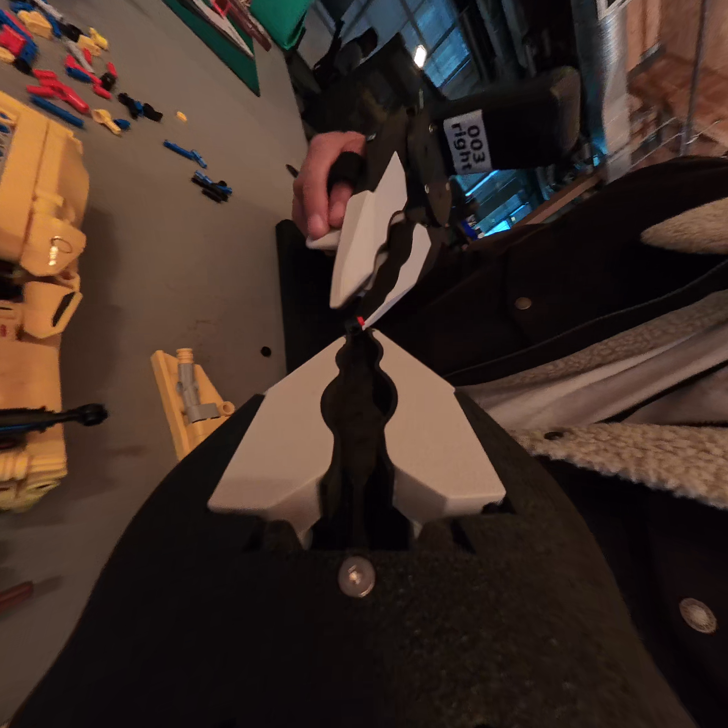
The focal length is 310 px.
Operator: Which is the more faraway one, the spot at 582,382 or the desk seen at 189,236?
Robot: spot at 582,382
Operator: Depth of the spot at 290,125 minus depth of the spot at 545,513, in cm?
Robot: 54.7
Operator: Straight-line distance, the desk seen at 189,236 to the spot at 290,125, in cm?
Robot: 53.4
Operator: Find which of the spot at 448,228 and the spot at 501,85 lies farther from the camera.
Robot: spot at 448,228
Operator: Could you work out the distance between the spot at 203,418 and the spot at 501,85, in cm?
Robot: 25.4
